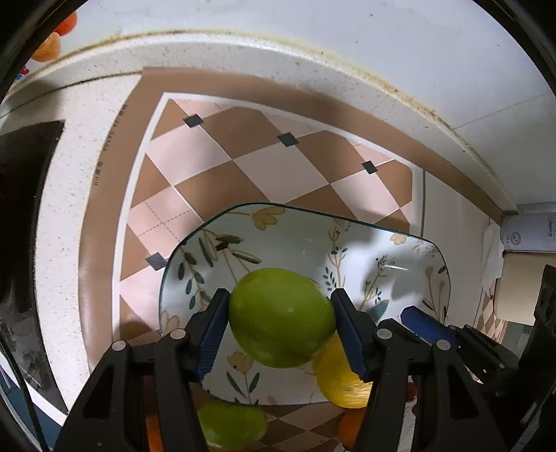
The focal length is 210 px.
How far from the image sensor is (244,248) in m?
0.15

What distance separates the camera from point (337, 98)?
6.77 inches

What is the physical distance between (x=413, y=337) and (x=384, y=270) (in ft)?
0.26

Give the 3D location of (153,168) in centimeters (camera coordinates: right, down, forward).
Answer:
(-10.1, -5.5, 14.4)

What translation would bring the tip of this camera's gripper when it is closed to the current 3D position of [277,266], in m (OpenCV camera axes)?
(-0.001, -0.013, 0.026)

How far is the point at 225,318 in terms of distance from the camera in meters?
0.10

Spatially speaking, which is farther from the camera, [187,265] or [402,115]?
[402,115]

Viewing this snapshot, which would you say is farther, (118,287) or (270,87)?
(270,87)

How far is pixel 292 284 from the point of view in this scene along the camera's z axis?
108 millimetres

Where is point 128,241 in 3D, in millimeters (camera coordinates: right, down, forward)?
(-120, 4, 139)

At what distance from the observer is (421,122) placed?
0.537 feet

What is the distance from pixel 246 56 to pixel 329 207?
15.2 cm

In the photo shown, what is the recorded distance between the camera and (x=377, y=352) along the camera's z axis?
67mm

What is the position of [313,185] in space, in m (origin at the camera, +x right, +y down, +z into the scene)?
(0.029, -0.042, 0.171)

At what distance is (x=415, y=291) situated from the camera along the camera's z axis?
18.5 centimetres

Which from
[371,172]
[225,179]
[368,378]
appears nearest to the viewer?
[368,378]

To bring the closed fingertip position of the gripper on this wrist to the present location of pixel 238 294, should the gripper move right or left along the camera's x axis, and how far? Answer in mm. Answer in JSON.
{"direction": "left", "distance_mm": 21}

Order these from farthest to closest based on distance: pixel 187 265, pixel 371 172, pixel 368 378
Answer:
pixel 371 172 > pixel 187 265 > pixel 368 378

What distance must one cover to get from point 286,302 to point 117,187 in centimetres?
15.9

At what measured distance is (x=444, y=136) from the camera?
0.17 m

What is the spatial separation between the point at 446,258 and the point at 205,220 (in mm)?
279

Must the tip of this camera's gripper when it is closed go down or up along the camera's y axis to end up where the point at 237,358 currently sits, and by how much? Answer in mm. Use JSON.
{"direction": "down", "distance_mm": 63}

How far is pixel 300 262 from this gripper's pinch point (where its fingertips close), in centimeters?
3.6

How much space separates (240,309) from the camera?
10.1 centimetres

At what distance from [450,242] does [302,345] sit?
24.6 centimetres

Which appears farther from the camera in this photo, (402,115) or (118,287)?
(402,115)

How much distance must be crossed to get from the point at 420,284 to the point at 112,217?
0.30 m
